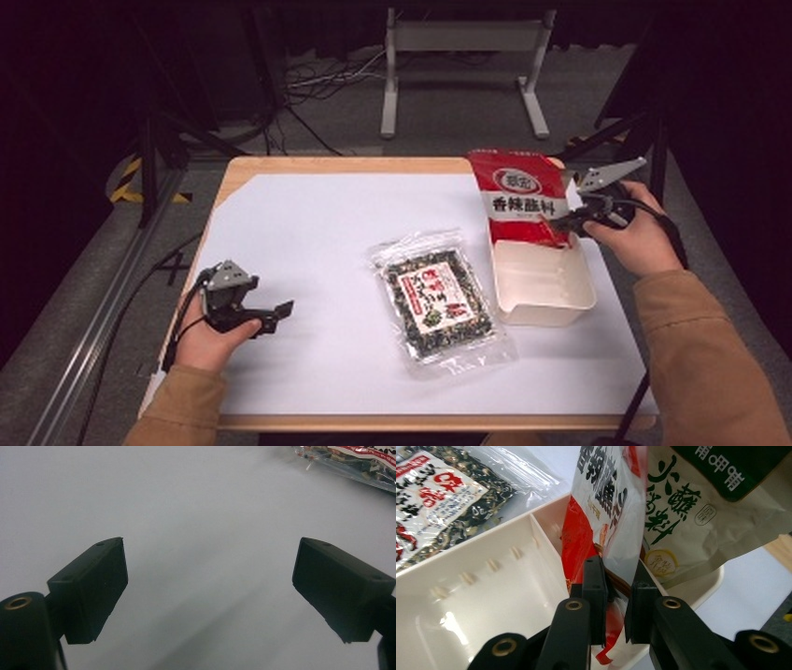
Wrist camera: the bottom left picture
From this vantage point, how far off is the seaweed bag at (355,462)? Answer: Roughly 20.0 centimetres.
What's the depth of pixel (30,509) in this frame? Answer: Close to 16.1 centimetres.
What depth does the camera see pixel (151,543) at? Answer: Pixel (151,543) sits about 15.4 centimetres away.
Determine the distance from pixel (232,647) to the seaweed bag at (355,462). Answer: Straight line: 21.6 centimetres.
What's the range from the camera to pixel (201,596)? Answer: It's roughly 13.6 centimetres from the lens.
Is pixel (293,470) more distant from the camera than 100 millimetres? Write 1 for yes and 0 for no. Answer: 1
